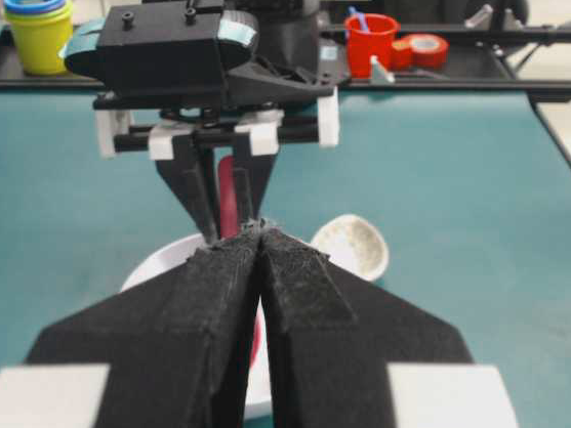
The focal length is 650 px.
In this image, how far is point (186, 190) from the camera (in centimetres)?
35.5

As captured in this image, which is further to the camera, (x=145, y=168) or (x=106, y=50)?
(x=145, y=168)

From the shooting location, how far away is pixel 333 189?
58.6cm

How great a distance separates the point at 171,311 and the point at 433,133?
0.623m

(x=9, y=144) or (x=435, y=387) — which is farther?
(x=9, y=144)

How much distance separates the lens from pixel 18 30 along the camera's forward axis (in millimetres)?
724

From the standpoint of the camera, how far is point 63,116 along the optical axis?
2.238 feet

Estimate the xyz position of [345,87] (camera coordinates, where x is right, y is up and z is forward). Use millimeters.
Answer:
(67, 141, 730)

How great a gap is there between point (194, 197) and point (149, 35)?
0.097 metres

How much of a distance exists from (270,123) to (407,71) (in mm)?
480

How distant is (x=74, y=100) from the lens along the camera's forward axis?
2.323 ft

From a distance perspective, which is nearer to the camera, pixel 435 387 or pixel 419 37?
pixel 435 387

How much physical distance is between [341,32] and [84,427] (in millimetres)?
835

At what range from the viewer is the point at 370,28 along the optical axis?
31.27 inches

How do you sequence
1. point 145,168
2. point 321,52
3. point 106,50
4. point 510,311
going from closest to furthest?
point 106,50, point 510,311, point 145,168, point 321,52

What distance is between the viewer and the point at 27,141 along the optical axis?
2.102 ft

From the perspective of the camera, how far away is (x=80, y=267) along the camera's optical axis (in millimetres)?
500

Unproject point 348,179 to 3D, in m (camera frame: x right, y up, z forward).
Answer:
(0.057, 0.031, 0.599)

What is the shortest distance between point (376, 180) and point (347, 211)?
2.12 inches

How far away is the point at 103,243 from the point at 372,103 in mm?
340

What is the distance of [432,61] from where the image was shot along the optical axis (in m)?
0.788

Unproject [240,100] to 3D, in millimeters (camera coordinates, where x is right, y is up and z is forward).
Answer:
(-24, 59, 341)

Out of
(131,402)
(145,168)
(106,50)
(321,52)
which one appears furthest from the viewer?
(321,52)
